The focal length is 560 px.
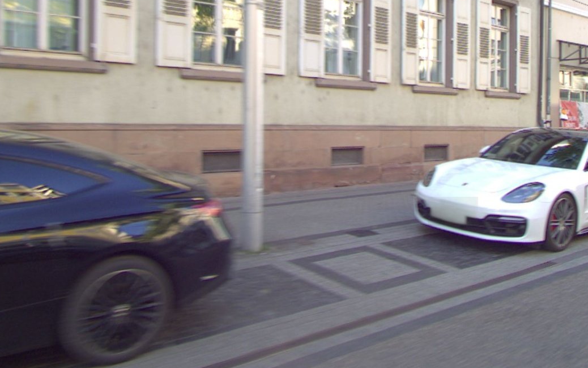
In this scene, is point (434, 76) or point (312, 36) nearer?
point (312, 36)

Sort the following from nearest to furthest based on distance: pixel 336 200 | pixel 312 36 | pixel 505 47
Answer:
pixel 336 200
pixel 312 36
pixel 505 47

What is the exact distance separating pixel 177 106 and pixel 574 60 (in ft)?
44.0

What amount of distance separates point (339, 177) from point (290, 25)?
3082 mm

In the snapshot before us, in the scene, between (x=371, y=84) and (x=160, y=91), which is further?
(x=371, y=84)

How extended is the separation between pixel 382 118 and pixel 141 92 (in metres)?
5.44

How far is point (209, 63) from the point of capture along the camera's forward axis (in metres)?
9.79

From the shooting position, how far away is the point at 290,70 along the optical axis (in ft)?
34.8

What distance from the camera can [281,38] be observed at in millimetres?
10351

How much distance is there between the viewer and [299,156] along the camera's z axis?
35.5 feet

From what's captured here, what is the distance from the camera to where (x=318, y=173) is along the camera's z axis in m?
11.1

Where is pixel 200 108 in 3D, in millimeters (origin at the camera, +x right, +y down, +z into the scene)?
(-1585, -1237, 9581)

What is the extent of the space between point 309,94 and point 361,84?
1415mm

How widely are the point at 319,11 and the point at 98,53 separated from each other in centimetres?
438

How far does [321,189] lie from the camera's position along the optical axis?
11.0m

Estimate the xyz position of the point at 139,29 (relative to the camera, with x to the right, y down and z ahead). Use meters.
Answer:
(-2.42, -2.34, 8.79)

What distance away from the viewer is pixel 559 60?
16.4m

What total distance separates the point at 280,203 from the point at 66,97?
11.9 ft

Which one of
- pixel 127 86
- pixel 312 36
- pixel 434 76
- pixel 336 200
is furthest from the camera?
pixel 434 76

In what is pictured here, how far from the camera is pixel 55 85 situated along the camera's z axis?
817 cm

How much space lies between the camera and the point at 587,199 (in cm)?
709

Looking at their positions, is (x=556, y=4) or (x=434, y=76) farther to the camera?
(x=556, y=4)

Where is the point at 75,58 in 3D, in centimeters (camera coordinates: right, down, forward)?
(-322, -178, 833)
